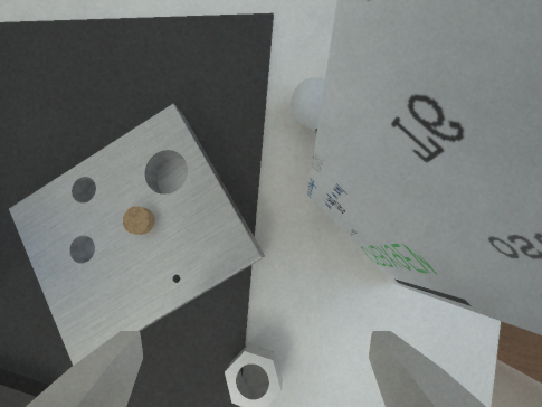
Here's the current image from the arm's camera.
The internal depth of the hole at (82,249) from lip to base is 1.2 cm.
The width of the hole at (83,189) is 1.5 cm.
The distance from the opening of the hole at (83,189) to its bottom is 1.3 cm.
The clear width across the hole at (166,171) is 2.5 cm.
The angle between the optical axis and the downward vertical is 10°.
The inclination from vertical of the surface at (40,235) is 90°.
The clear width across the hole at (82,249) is 1.6 cm.
